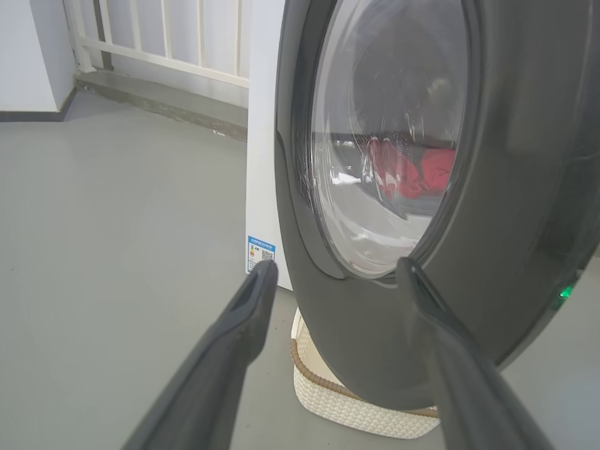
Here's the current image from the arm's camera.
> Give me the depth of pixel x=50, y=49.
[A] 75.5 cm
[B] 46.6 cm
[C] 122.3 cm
C
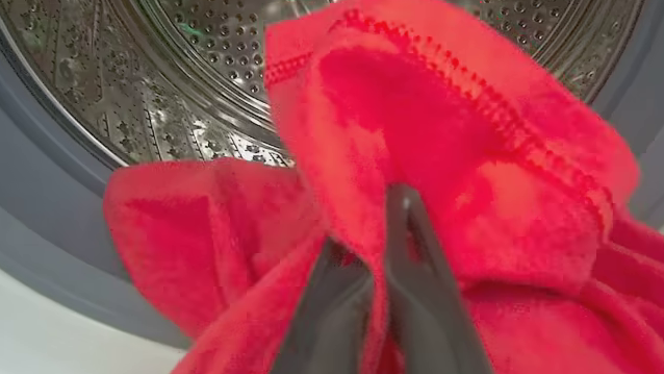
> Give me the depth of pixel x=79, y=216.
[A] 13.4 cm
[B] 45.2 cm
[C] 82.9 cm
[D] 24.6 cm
D
